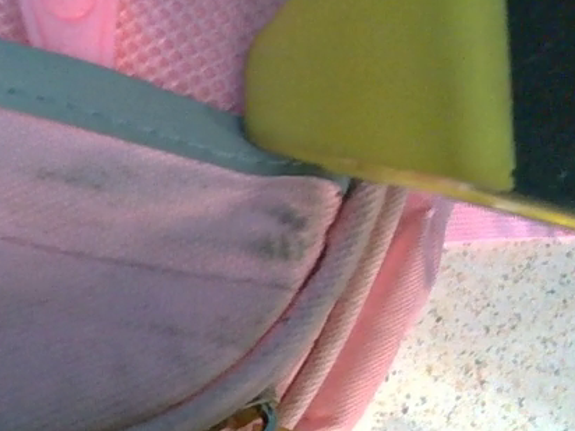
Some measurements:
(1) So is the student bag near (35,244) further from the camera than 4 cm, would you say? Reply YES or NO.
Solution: YES
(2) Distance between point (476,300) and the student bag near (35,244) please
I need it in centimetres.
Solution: 22.6 cm
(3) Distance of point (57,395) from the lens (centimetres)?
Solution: 6.6 cm
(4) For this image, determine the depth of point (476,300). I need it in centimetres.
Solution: 25.6 cm
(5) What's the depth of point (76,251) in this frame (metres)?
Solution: 0.069 m
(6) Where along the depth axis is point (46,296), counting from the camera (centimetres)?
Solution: 6.8 cm
